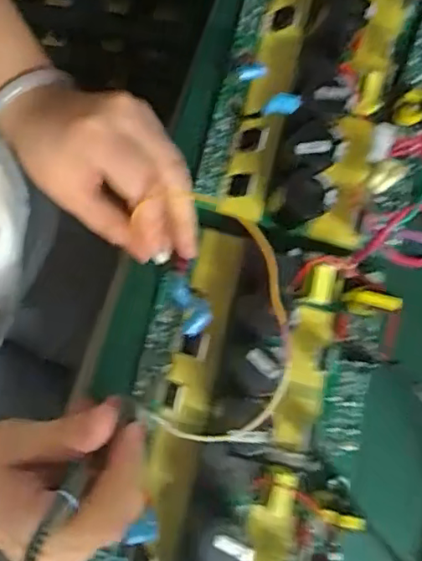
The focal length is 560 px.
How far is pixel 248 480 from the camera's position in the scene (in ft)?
1.155

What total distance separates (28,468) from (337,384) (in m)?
0.195

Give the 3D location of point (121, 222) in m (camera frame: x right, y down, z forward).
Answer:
(-0.051, -0.034, 0.312)

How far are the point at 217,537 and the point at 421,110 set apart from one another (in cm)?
28.4

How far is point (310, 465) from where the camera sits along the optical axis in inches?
14.32

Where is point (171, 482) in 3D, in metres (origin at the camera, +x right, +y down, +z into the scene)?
(-0.026, 0.120, 0.362)

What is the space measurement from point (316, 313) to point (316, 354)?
26 millimetres

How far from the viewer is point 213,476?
35.4 centimetres

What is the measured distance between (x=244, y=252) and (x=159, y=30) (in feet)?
1.593

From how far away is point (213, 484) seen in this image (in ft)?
1.162

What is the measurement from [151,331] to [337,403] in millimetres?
124

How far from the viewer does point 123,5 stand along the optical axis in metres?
0.699

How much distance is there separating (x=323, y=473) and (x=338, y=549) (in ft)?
0.140

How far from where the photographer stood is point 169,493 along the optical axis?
362mm

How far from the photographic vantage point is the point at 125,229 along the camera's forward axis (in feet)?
1.025

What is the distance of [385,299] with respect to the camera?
0.352 metres

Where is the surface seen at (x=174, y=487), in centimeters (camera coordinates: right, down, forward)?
(-2.4, 12.3, 36.2)

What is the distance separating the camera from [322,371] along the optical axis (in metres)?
0.377
